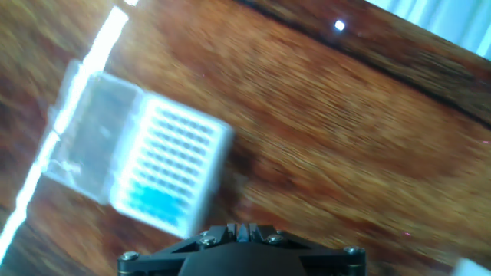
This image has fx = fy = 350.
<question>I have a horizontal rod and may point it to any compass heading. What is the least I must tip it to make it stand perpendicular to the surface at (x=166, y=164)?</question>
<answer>approx. 88 degrees</answer>
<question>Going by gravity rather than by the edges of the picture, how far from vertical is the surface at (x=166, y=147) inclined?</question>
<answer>approx. 89 degrees</answer>
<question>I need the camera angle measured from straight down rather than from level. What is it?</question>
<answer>approx. 4 degrees</answer>
